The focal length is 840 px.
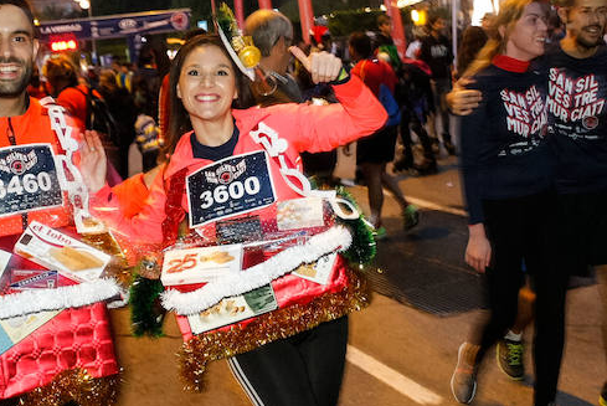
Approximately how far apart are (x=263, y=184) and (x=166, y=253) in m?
0.40

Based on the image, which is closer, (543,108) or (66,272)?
(66,272)

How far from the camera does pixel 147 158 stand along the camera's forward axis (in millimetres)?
8370

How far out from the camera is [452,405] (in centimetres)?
455

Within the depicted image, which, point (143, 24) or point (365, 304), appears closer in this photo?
point (365, 304)

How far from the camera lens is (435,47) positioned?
44.7 feet

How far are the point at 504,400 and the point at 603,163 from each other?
1401 mm

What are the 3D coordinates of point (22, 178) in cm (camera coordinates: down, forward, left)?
(-8, 261, 87)

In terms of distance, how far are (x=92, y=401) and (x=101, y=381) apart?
0.21 feet

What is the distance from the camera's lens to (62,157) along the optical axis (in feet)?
8.87

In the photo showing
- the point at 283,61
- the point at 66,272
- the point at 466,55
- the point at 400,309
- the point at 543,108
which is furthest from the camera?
the point at 466,55

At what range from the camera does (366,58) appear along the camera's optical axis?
9.15 metres

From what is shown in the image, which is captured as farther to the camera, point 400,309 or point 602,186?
point 400,309

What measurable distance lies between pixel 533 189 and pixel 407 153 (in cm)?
826

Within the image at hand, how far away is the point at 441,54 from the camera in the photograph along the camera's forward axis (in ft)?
44.8

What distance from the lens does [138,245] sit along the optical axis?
284 cm

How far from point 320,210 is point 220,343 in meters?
0.55

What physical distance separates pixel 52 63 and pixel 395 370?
5.57 metres

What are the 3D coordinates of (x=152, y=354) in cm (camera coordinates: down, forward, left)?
(108, 596, 108)

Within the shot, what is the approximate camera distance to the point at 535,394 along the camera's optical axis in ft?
13.3

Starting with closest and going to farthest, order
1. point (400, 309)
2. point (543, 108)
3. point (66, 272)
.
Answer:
point (66, 272) < point (543, 108) < point (400, 309)

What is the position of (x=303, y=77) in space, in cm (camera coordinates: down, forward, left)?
(-213, 1424, 0)

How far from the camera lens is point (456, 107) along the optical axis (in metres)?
3.86
